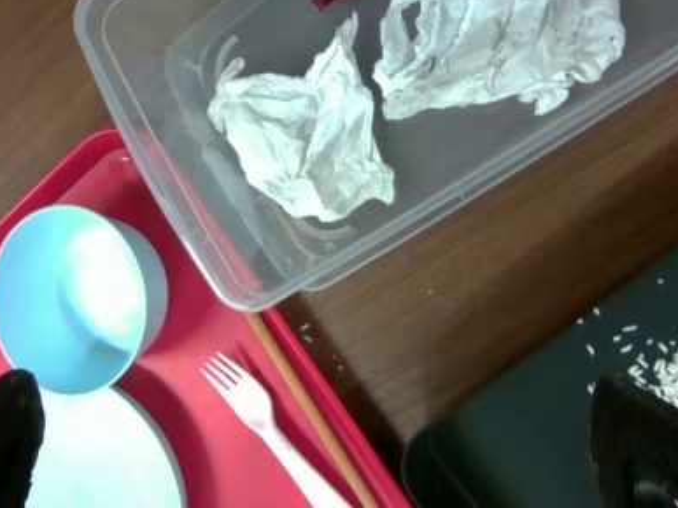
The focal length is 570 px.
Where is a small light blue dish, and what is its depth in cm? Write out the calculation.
Pixel: (79, 281)
Edges: (8, 237), (136, 355)
Span in pixels = sqrt((136 - 8)**2 + (355 - 237)**2) = 174 px
Physical span ~ 11.3 cm
Depth = focal length * physical span / span in pixels = 570 * 11.3 / 174 = 37.0 cm
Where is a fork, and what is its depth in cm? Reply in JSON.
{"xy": [235, 384], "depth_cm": 36.0}
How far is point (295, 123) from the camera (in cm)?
33.5
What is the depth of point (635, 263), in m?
0.301
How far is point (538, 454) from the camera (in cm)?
31.0
